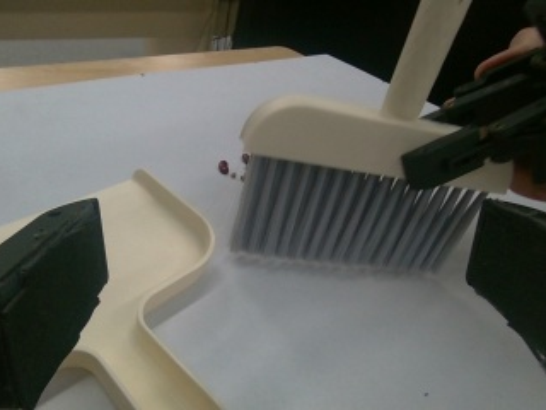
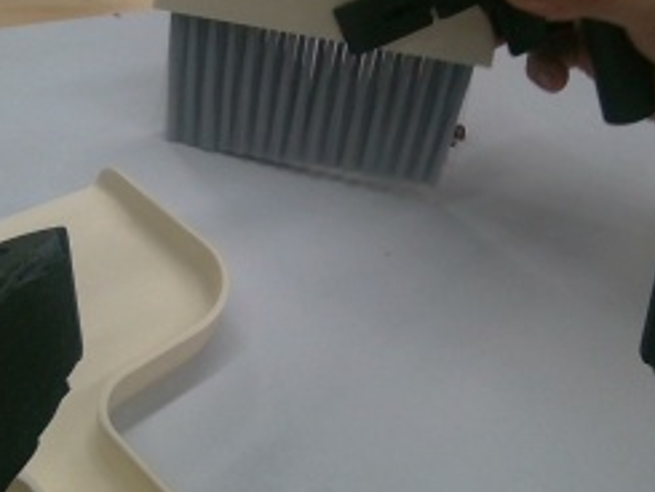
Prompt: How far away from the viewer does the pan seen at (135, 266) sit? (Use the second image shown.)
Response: 22.8 cm

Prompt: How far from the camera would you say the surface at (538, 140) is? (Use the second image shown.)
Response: 42.3 cm

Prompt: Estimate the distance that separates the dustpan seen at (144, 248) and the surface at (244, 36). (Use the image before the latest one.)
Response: 156.6 cm

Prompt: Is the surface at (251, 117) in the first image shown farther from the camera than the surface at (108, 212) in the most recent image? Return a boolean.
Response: False

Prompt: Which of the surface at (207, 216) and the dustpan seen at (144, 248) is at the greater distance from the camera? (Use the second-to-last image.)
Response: The surface at (207, 216)

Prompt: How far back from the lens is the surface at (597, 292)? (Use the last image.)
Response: 29.6 cm

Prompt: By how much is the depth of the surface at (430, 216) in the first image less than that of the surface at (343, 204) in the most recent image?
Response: 6.8 cm

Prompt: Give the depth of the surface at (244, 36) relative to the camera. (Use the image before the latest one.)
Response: 159.4 cm

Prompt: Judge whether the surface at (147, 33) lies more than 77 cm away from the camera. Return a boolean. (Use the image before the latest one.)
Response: True

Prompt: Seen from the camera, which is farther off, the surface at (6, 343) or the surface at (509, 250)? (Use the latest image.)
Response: The surface at (509, 250)

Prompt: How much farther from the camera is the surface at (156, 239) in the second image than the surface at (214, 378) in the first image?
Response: 6.0 cm

